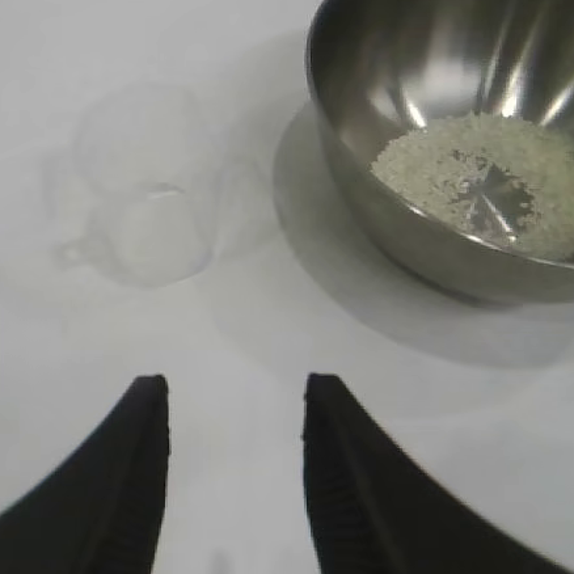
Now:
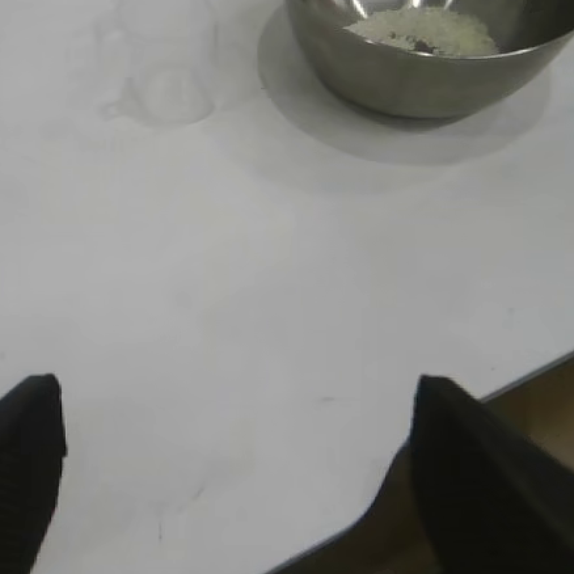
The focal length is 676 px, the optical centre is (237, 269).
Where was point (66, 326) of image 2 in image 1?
out of view
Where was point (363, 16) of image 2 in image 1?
[418, 124]
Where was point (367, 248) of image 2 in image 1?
hidden
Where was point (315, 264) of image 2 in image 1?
hidden
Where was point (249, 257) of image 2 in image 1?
[254, 519]
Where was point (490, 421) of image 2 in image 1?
on the gripper
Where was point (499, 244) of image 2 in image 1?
out of view
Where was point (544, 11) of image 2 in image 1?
out of view
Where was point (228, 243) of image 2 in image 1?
[224, 490]
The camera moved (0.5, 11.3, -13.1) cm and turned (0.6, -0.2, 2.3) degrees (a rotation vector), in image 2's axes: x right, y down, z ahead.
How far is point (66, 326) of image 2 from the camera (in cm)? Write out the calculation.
Same point in image 1: out of view, so can't triangulate
Depth ≈ 38.4 cm
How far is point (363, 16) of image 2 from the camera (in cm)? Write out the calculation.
Same point in image 1: (418, 124)
Lens distortion: small
Corrected for the turn = (418, 124) rotated by (-0.6, 0.2, -2.3) degrees = (414, 124)
Shift in y = 124 − 16 = 108 px
Pixels from centre = 124 − 269 = -145 px
Depth = (focal length × move down − pixels from centre × move ahead) ÷ shift = (676 × 11.3 − (-145) × (-13.1)) ÷ 108 = (7638.8 − 1899.5) ÷ 108 = 5739.3 ÷ 108 = 53.1 cm
